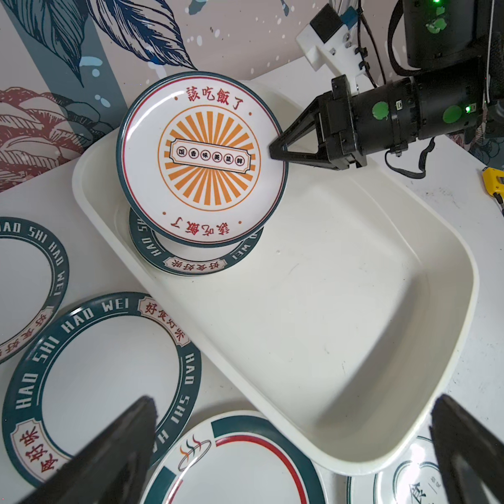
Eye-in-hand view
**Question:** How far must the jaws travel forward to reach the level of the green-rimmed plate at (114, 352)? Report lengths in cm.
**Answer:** 17.0 centimetres

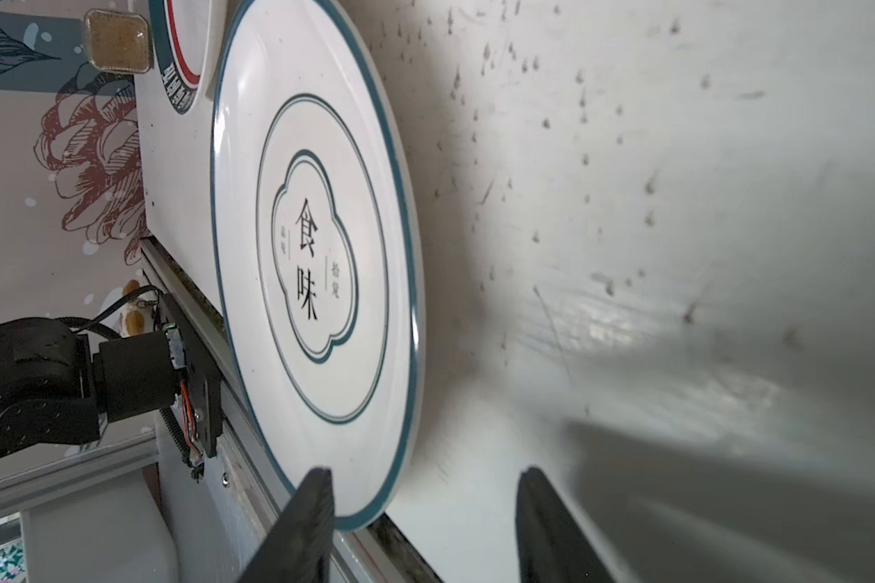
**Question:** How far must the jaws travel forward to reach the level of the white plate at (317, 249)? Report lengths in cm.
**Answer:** 9.1 centimetres

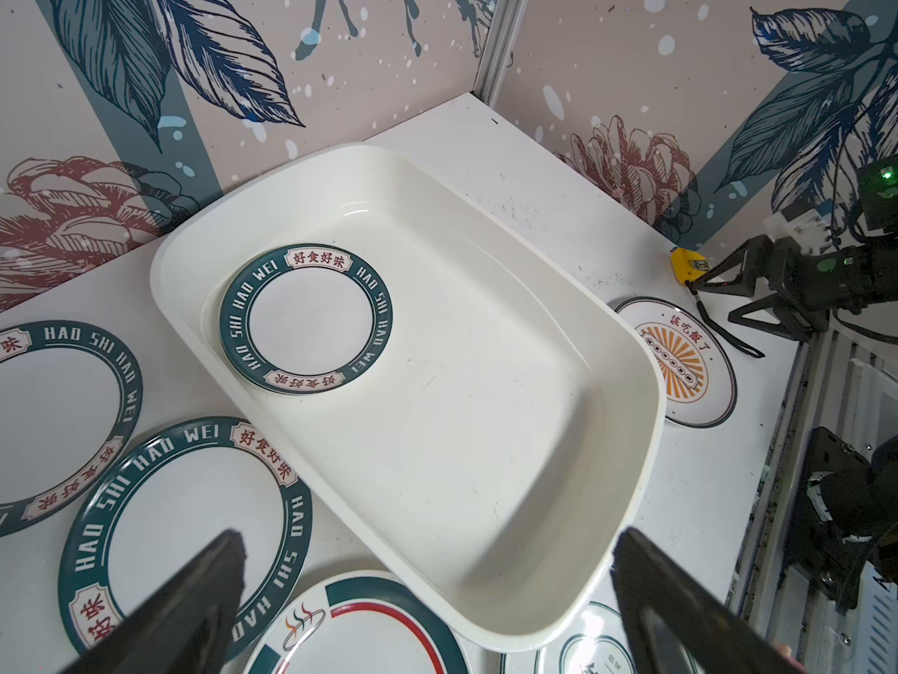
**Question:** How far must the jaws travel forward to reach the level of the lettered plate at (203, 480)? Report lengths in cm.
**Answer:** 18.0 centimetres

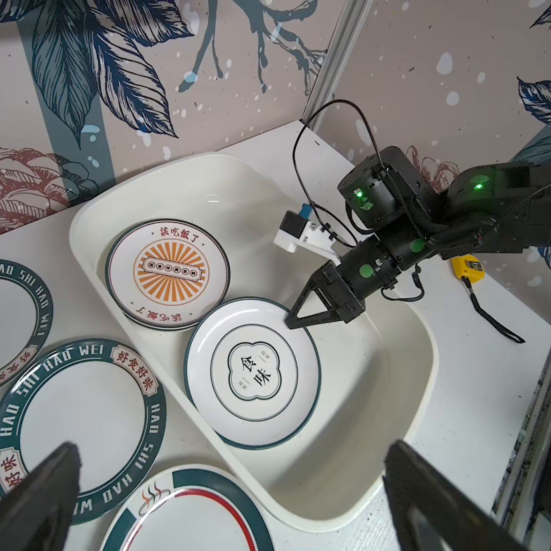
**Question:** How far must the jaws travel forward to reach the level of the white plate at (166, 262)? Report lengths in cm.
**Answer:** 37.9 centimetres

